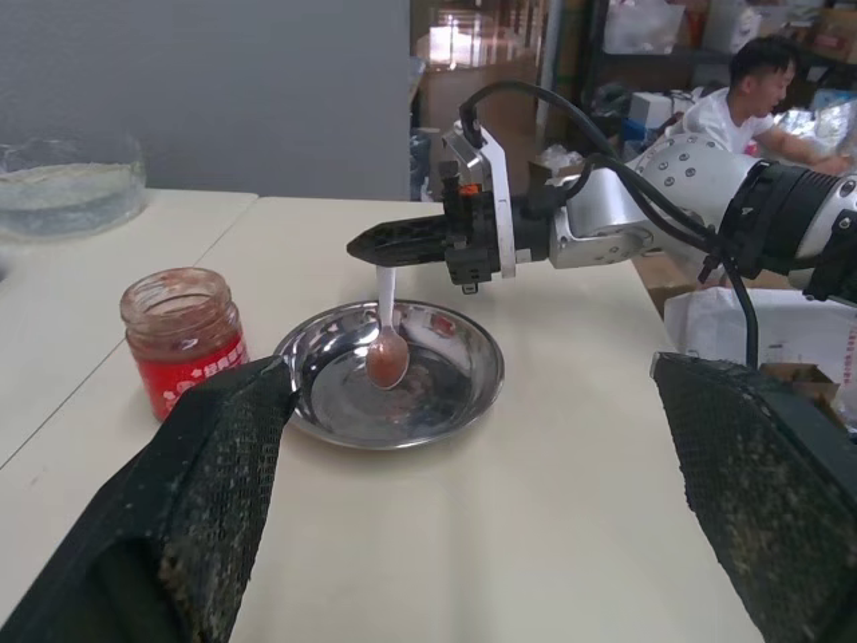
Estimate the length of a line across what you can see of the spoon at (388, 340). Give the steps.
Actual span ~ 8.0 cm
Edge pixels: (388, 268), (388, 389)
Apparent span = 389 - 268 = 121 px
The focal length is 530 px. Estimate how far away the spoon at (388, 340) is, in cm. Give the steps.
Distance from the camera = focal length * actual span / apparent span = 530 * 8.0 / 121 = 35.0 cm
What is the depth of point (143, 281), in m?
0.28
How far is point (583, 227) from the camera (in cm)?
32.1
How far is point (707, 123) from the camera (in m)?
1.50
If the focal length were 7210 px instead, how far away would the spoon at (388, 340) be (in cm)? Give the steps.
Distance from the camera = focal length * actual span / apparent span = 7210 * 8.0 / 121 = 476.7 cm
